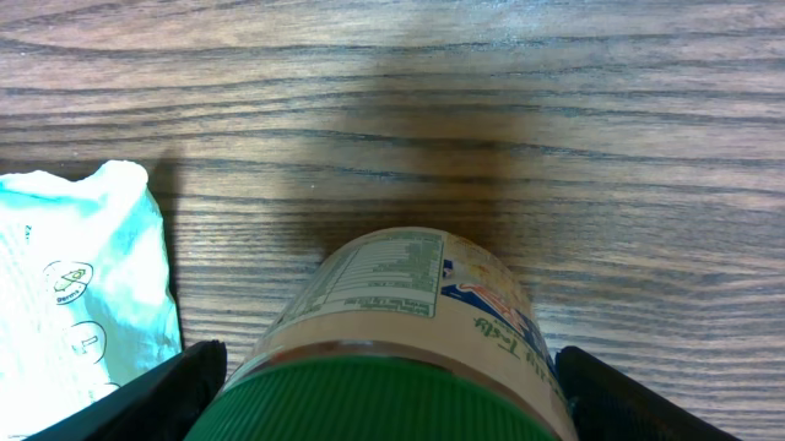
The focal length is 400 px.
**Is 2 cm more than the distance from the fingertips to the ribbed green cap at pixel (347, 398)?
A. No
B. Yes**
A

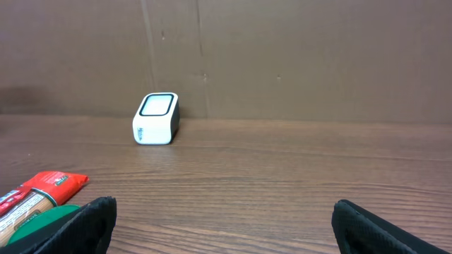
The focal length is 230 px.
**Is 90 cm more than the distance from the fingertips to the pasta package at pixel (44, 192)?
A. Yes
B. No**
A

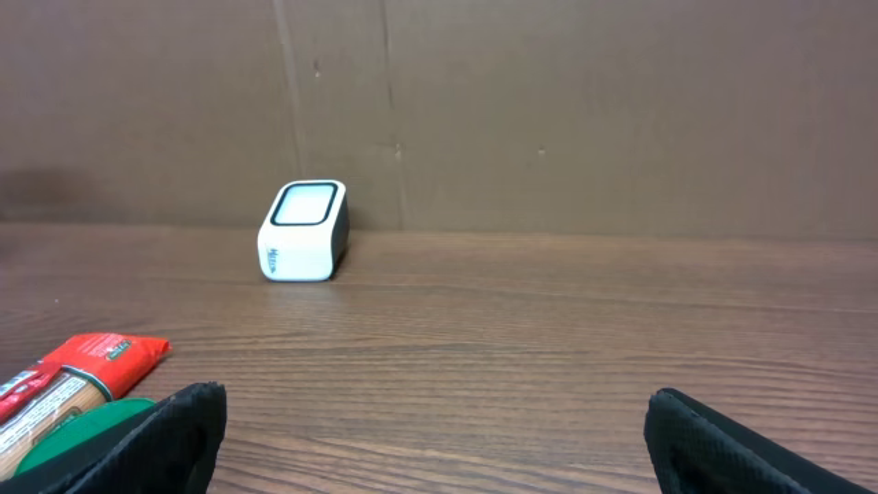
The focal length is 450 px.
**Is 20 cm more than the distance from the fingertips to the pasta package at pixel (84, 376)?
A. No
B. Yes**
A

